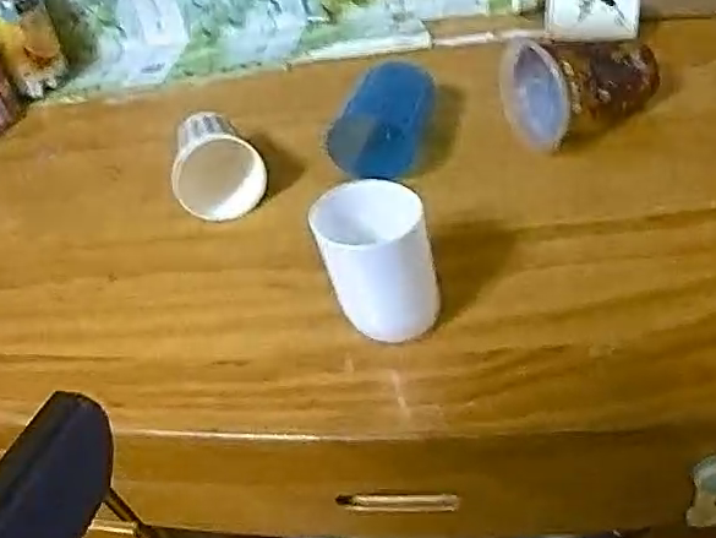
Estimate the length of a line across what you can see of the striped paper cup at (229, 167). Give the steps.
True span ≈ 7.6 cm
Opposite edges: (170, 167), (266, 167)
Span in pixels = 266 - 170 = 96 px
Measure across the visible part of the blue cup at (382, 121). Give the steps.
True span ≈ 7.5 cm
Opposite edges: (347, 99), (429, 150)
Span in pixels = √((429 - 347)² + (150 - 99)²) = 97 px
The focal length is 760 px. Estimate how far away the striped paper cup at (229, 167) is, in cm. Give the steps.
Distance from the camera = focal length · true span / span in pixels = 760 · 7.6 / 96 = 60.2 cm
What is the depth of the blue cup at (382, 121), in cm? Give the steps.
Distance from the camera = focal length · true span / span in pixels = 760 · 7.5 / 97 = 58.8 cm
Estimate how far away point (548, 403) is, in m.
0.414
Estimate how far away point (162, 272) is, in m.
0.557
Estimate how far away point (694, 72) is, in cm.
65.7
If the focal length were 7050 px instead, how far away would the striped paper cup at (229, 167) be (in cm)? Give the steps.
Distance from the camera = focal length · true span / span in pixels = 7050 · 7.6 / 96 = 558.1 cm
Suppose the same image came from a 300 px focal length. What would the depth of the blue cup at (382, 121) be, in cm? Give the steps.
Distance from the camera = focal length · true span / span in pixels = 300 · 7.5 / 97 = 23.2 cm
